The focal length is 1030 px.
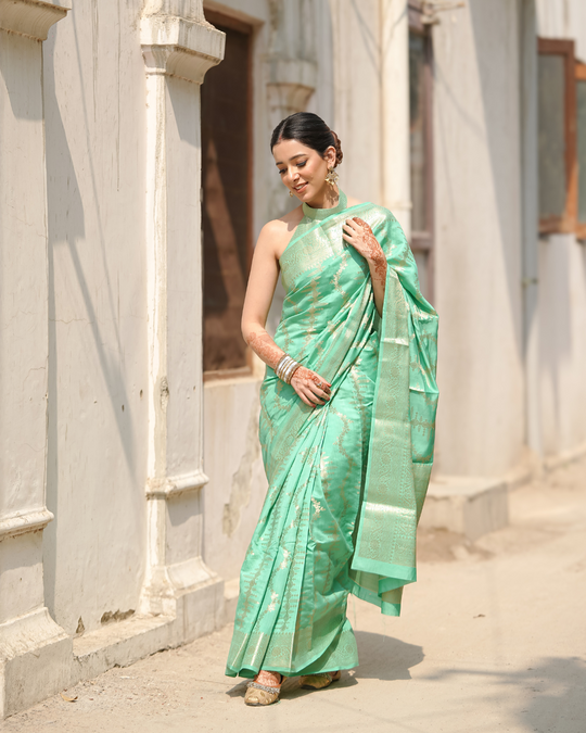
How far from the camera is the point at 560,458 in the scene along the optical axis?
10.1m

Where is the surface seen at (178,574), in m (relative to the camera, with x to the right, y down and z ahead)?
(-0.47, 0.86, 4.23)

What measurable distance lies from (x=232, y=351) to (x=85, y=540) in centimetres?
176

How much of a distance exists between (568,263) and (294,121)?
7824mm

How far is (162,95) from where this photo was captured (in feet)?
13.4

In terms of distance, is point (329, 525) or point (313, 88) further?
point (313, 88)

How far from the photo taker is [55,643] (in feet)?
11.3

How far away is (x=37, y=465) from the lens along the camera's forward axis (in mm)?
3434

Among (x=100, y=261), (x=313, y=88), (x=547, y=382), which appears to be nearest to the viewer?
(x=100, y=261)

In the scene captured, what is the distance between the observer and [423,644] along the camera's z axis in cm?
423

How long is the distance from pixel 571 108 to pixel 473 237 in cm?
263

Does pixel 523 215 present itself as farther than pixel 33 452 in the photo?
Yes

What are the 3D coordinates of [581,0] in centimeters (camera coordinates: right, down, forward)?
(318, -403, 1132)

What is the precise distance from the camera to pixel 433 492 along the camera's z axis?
6.55 m

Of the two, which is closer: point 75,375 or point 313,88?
point 75,375

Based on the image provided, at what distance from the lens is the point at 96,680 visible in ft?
12.1

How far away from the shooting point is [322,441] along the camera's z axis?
138 inches

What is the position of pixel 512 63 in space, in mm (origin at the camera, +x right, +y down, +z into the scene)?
(1899, -2616, 8875)

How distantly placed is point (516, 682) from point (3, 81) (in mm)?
2679

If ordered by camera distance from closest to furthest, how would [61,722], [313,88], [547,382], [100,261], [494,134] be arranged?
[61,722]
[100,261]
[313,88]
[494,134]
[547,382]

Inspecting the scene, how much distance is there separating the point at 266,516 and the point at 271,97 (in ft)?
8.69

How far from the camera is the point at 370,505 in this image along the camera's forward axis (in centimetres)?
354

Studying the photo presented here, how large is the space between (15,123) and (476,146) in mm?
5478
